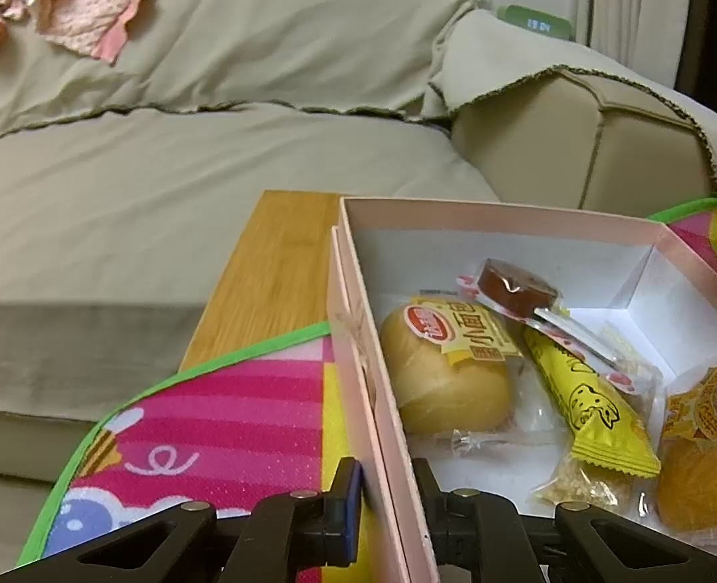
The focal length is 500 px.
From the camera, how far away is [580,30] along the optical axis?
33.05 inches

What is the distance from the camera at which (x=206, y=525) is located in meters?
0.08

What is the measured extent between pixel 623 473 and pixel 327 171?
1.785 feet

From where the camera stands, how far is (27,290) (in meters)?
0.43

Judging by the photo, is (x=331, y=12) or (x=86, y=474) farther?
(x=331, y=12)

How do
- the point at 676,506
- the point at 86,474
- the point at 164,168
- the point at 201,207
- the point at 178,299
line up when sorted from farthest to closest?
the point at 164,168 > the point at 201,207 > the point at 178,299 > the point at 86,474 > the point at 676,506

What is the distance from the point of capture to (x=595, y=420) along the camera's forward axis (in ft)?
0.51

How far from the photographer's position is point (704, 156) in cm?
38.2

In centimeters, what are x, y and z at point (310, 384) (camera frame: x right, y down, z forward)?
(-2.1, 4.1, 21.7)

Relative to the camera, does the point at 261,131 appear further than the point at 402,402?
Yes

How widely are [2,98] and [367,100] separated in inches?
31.72

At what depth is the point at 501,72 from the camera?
1.864 ft

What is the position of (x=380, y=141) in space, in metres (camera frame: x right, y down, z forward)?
(0.032, -0.236, 0.760)

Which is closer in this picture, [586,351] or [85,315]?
[586,351]

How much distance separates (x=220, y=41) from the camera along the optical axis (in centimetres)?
85.3

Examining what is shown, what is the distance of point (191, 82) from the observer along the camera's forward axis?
881 mm

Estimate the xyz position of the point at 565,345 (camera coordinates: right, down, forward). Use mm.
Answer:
(84, 21, 191)

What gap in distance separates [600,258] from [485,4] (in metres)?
1.03

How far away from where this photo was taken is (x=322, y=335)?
0.817 ft

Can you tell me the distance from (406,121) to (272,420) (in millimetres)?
825

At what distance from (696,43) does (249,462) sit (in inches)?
35.28

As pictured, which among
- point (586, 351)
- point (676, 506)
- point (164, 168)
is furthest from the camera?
point (164, 168)

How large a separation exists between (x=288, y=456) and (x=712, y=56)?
0.92 meters
